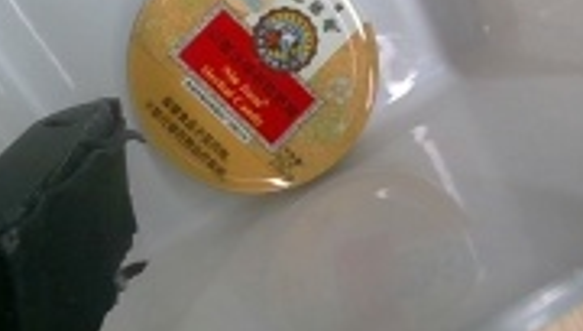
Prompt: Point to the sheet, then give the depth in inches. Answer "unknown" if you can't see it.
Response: unknown

